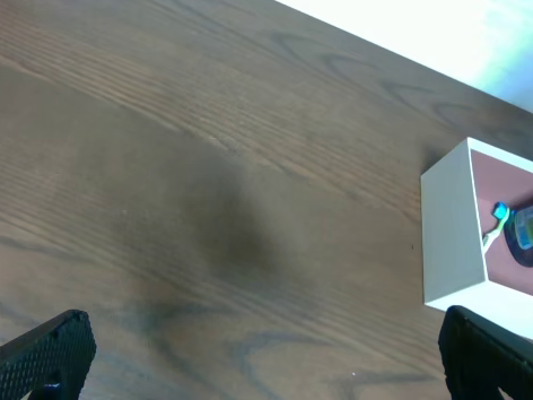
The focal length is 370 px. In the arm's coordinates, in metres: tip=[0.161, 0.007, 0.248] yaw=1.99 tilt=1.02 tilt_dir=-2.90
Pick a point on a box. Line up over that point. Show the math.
Box: at (477, 277)
Where the gripper would land: (168, 387)
Offset right in the picture ≈ 0.277 m
Offset up in the picture ≈ 0.098 m
Picture right, in the arm's axes = (cos(yaw), sin(yaw)) = (cos(1.99), sin(1.99)) = (-0.407, 0.913)
Picture up, in the arm's axes = (-sin(yaw), cos(yaw)) = (-0.913, -0.407)
Move = offset right × picture right + offset up × picture up = 0.277 × (-0.407, 0.913) + 0.098 × (-0.913, -0.407) = (-0.202, 0.213) m
Target = tip + move = (0.161, 0.007) + (-0.202, 0.213) = (-0.041, 0.220) m
Length of the move = √((-0.202)² + 0.213²) = 0.294 m
Already lined up (within 0.02 m)? 0.294 ≥ 0.02, so no
